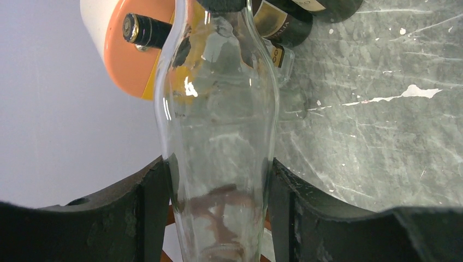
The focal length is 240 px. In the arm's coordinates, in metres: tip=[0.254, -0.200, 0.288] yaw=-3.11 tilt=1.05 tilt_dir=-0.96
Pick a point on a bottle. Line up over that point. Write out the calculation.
Bottle: pixel (209, 204)
Going straight down, the gripper lands at: (355, 135)
Gap right in the image ≈ 0.021 m (as if seen from straight overhead; perspective puts the point's pixel left of the landing spot)
Gap up in the image ≈ -0.016 m
Image right, in the arm's axes = (cos(yaw), sin(yaw)) = (cos(-3.11), sin(-3.11)) = (-1.000, -0.032)
Image up, in the arm's axes = (-sin(yaw), cos(yaw)) = (0.032, -1.000)
Move = gap right · image right + gap up · image up = 0.021 · (-1.000, -0.032) + (-0.016) · (0.032, -1.000) = (-0.022, 0.015) m
New position = tip + move = (0.254, -0.200) + (-0.022, 0.015) = (0.232, -0.185) m
Distance to move = √((-0.022)² + 0.015²) = 0.027 m
Lined up to begin with (within 0.02 m)? 0.027 ≥ 0.02, so no
